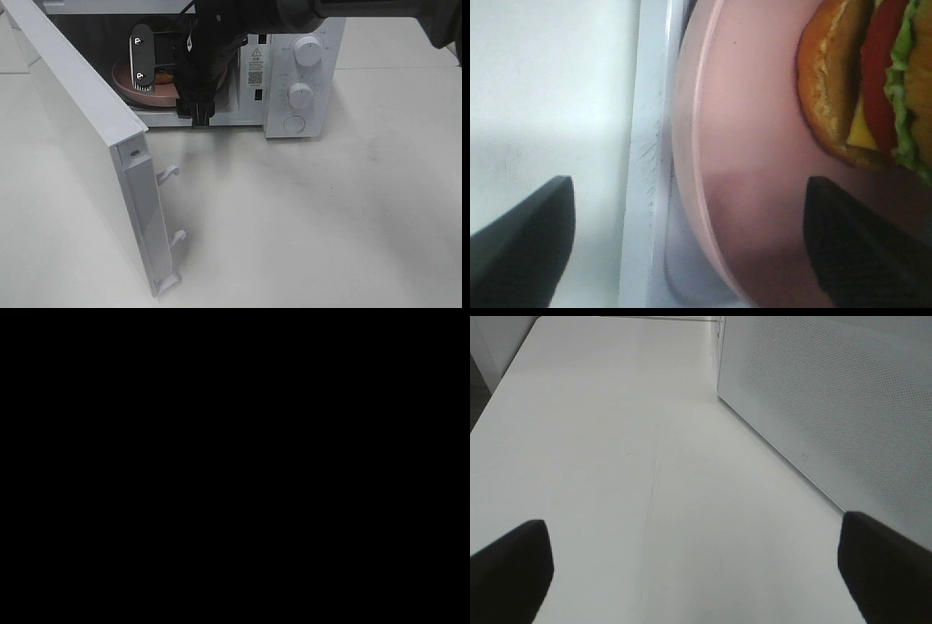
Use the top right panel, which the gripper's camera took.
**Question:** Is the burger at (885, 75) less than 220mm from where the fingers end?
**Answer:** yes

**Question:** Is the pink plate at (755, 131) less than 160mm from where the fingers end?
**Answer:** yes

